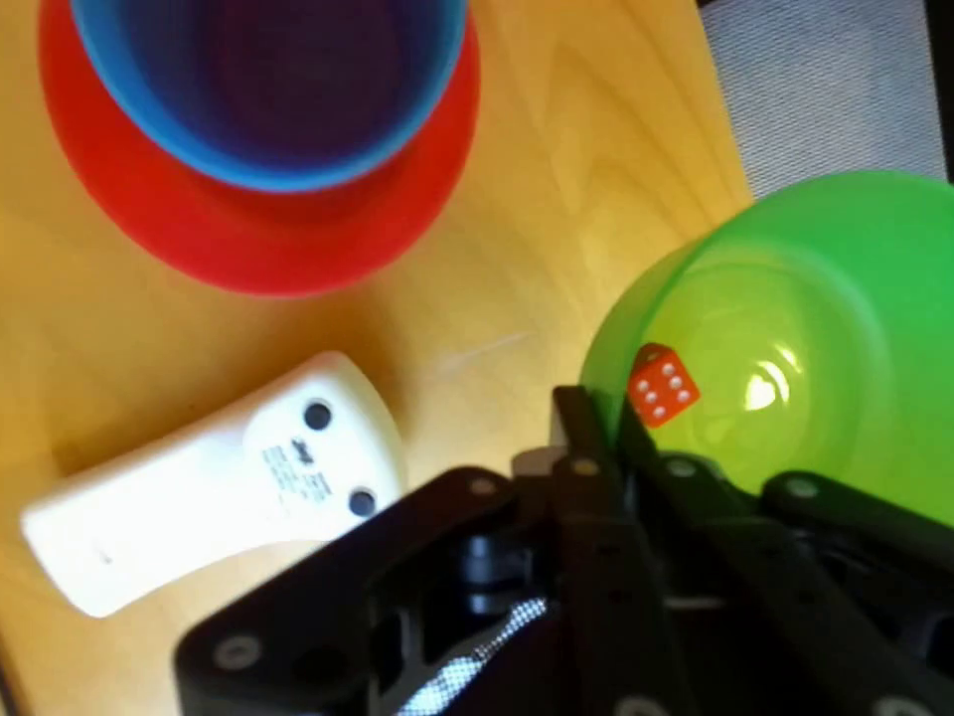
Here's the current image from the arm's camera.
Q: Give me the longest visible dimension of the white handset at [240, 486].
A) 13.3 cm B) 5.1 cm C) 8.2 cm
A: A
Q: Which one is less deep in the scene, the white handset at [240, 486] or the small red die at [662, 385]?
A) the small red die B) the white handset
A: A
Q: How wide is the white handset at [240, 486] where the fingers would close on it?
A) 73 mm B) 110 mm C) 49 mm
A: C
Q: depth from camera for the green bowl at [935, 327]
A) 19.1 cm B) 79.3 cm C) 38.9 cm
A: A
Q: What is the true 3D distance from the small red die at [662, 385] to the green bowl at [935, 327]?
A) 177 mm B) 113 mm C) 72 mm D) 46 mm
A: C
